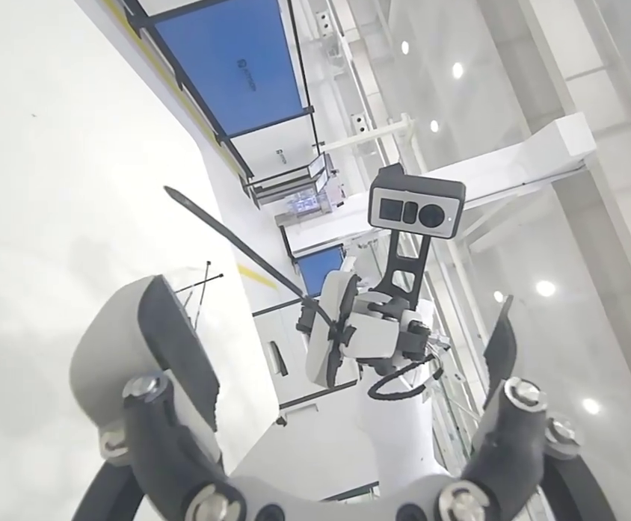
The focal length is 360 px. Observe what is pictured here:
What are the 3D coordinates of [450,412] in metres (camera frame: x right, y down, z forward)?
(2.552, 2.883, 5.954)

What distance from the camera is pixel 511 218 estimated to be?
5.042 meters

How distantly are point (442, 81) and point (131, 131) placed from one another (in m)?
6.152

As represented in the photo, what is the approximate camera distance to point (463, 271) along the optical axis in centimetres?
553.3

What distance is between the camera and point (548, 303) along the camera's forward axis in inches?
178.82

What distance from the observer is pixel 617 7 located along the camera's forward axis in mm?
3726

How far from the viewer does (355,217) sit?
175.99 inches

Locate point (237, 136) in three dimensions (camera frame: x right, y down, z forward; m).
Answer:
(-0.742, -1.191, 3.416)

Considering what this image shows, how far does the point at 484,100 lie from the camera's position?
15.788 feet

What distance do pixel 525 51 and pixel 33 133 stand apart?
583.6 cm

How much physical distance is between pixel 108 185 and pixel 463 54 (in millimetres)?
6037

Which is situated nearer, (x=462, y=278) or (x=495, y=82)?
(x=495, y=82)

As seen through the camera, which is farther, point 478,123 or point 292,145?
point 478,123

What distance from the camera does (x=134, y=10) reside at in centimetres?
224.6

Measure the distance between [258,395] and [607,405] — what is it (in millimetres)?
5317

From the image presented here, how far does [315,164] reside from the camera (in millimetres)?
3722

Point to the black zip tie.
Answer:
[242, 247]
